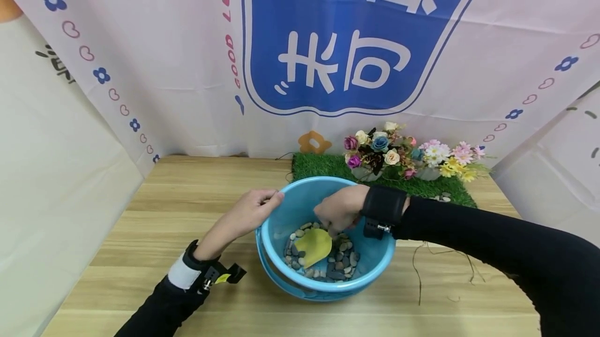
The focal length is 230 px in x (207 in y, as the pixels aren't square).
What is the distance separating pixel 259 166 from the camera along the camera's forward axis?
674 mm

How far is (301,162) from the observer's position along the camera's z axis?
650 millimetres

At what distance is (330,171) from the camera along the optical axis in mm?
650

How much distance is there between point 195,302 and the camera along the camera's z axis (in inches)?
12.55

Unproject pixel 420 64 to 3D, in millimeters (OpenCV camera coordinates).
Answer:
(231, -238, 462)

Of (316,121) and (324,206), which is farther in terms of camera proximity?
(316,121)

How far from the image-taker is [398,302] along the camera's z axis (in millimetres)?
437

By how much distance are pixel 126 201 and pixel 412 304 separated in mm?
692

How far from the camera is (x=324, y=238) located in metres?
0.463

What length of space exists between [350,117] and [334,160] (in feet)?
0.513

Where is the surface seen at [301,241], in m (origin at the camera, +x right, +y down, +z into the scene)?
(-0.012, 0.178, 0.495)

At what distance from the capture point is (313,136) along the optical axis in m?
0.623

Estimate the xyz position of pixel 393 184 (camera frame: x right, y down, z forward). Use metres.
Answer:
(0.247, 0.048, 0.642)

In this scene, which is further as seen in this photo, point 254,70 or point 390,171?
point 390,171

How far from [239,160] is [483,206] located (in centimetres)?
69.8

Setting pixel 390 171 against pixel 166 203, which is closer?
pixel 166 203

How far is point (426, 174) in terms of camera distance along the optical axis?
641mm

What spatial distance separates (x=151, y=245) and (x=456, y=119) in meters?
0.805

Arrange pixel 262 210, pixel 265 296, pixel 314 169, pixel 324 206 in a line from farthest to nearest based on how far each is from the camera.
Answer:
1. pixel 314 169
2. pixel 265 296
3. pixel 324 206
4. pixel 262 210

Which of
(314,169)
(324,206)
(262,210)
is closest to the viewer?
(262,210)

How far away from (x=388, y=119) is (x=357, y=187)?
0.324m

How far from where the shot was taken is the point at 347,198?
340mm

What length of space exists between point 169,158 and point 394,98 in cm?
66.6
